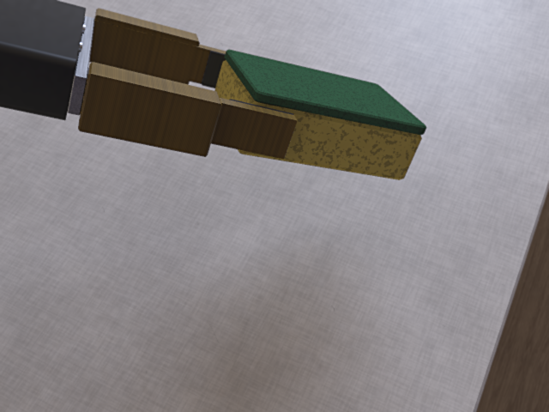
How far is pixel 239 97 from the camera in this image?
368 mm

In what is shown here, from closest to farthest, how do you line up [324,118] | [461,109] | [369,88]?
1. [324,118]
2. [369,88]
3. [461,109]

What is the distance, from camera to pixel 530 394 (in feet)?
3.484

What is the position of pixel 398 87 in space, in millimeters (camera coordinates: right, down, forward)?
(103, -98, 550)

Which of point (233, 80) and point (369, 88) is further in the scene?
point (369, 88)

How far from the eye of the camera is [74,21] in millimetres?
362

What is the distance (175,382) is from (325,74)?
221 millimetres

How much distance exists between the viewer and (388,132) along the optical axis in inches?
15.06

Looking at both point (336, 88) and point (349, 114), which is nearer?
point (349, 114)

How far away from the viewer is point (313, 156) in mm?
376

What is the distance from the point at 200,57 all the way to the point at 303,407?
9.03 inches

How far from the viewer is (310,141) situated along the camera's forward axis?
0.370 metres

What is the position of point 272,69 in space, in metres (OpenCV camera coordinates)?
(-0.001, -0.081, 0.392)

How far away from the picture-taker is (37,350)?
44.2cm

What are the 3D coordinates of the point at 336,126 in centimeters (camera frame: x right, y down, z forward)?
(3.5, -4.4, 37.0)

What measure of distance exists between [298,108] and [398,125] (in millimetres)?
64

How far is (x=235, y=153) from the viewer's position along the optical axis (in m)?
0.521

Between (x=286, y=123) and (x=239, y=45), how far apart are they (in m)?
0.259

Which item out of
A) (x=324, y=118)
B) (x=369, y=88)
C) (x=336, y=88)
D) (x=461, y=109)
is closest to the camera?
(x=324, y=118)

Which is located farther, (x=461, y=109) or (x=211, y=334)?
(x=461, y=109)

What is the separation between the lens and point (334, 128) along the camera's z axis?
37.0 centimetres

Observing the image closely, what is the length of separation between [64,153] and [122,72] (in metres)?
0.232

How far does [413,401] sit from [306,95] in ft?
0.663
